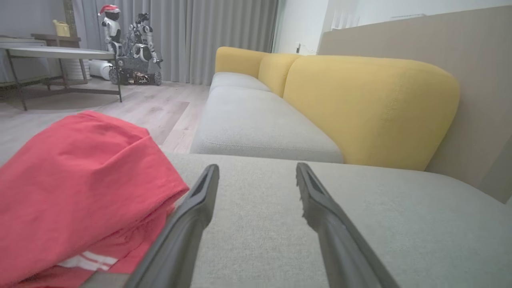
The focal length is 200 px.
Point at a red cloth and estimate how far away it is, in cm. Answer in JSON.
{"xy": [93, 186], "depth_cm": 17.3}
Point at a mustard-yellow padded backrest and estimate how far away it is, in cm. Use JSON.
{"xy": [379, 102], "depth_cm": 65.2}
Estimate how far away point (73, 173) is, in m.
0.169
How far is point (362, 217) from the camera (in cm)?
32.6
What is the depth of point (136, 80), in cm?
278.7
